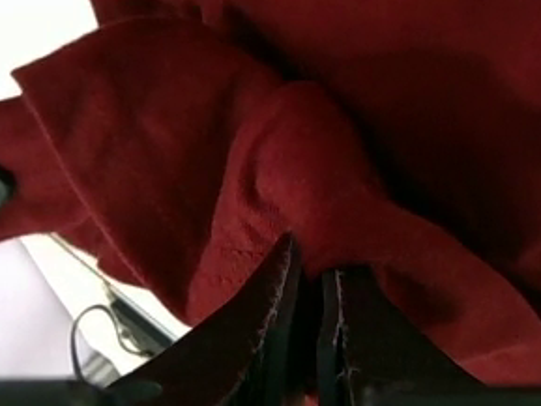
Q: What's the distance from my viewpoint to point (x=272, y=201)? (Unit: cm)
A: about 15.8 centimetres
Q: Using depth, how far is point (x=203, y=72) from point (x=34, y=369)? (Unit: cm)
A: about 84.1 centimetres
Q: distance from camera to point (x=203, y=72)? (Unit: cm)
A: about 19.6 centimetres
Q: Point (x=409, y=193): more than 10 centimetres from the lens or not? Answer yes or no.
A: yes
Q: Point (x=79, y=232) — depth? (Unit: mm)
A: about 242 millimetres
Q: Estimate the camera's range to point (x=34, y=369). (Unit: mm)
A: about 957 millimetres
